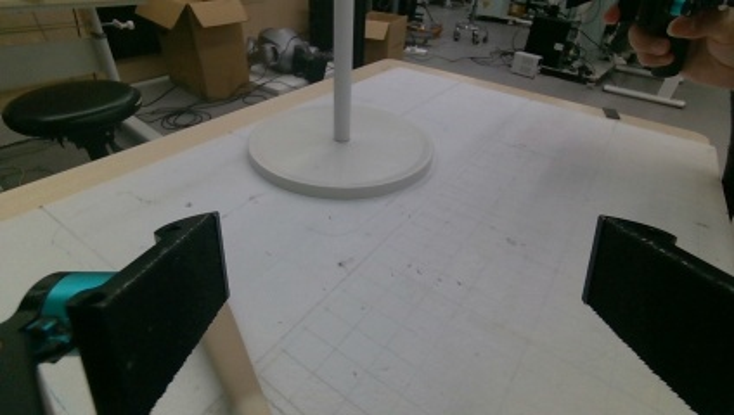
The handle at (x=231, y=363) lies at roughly 21.3 cm from the camera.
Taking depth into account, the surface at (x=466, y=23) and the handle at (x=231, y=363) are 434.6 cm apart.
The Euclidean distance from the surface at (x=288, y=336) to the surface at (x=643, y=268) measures 20.3 cm.
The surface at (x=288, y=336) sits 23.3 cm from the camera.
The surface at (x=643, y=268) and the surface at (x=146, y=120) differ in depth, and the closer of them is the surface at (x=643, y=268).
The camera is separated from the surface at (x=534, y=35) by 306.8 cm.
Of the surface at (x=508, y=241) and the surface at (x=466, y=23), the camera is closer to the surface at (x=508, y=241).
